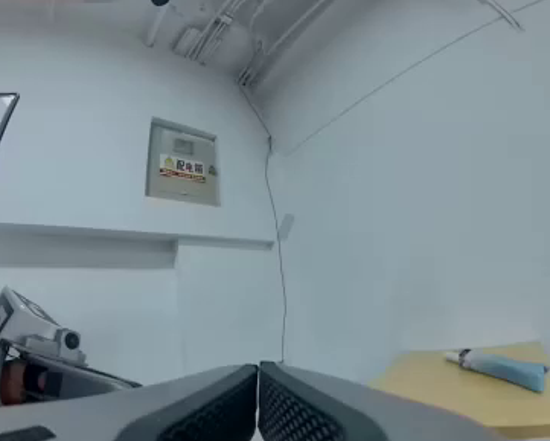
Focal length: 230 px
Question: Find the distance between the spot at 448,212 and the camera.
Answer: 91.9 centimetres

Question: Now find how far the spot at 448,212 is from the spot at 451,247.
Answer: 15.7 centimetres

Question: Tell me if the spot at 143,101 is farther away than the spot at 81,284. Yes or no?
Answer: yes

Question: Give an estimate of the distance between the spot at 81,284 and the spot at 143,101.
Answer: 115.4 centimetres

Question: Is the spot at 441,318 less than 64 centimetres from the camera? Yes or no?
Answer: no

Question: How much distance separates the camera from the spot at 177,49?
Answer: 161.2 centimetres

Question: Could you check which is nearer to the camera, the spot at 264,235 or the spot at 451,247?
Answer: the spot at 451,247

